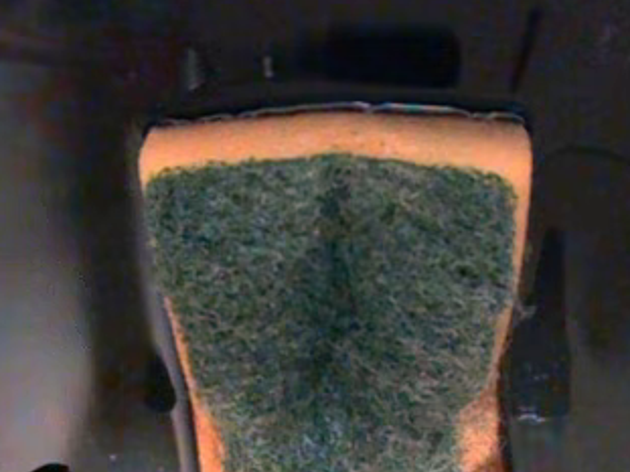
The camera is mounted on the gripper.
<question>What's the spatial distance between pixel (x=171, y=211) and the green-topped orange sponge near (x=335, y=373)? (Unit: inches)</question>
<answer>1.2 in</answer>
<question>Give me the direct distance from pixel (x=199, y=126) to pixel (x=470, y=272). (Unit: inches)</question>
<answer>1.6 in</answer>
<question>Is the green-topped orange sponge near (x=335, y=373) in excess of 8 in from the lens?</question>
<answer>no</answer>
